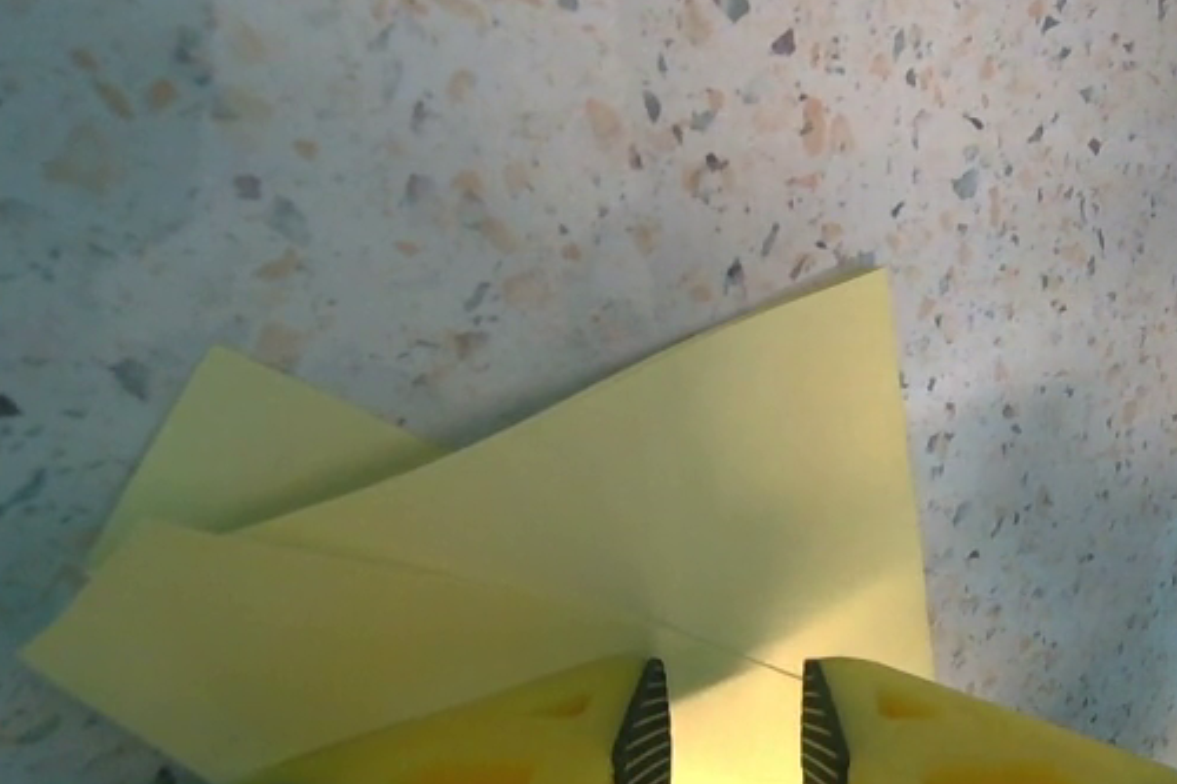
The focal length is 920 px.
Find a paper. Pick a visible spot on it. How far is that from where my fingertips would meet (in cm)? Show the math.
Where the fingertips would meet: pixel (730, 698), depth ≈ 9.3 cm
Paper: pixel (255, 446), depth ≈ 6.6 cm
Ahead = object depth - fingertip depth = 6.6 - 9.3 = -2.7 cm
Right of the fingertips ≈ -3.5 cm
Down from the fingertips ≈ -2.8 cm
Straight-line distance = sqrt(ahead^2 + right^2 + down^2) = sqrt((-2.7)^2 + (-3.5)^2 + (-2.8)^2) = 5.2 cm
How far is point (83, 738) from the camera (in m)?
0.06
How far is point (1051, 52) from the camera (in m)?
0.11
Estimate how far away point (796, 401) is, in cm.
9.8
